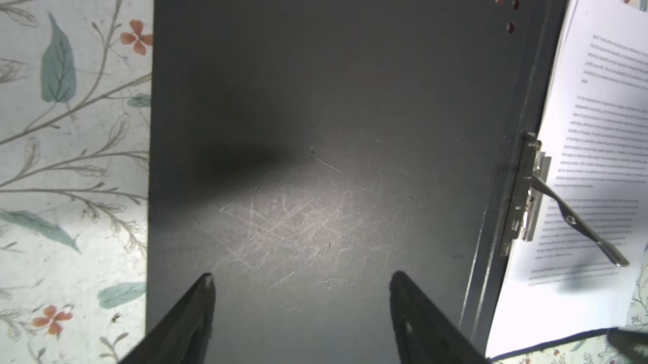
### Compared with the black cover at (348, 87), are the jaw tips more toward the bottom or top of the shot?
Bottom.

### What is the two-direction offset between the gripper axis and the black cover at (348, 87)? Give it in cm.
Right: 3.0 cm / up: 5.3 cm.

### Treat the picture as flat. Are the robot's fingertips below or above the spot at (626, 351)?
Above.

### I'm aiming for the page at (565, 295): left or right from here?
Right.

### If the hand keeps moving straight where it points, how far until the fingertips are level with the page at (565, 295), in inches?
Around 3.7 in.

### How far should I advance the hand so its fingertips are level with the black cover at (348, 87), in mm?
Around 83 mm.

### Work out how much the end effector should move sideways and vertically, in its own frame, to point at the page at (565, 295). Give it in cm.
Right: 27.1 cm / down: 14.9 cm.

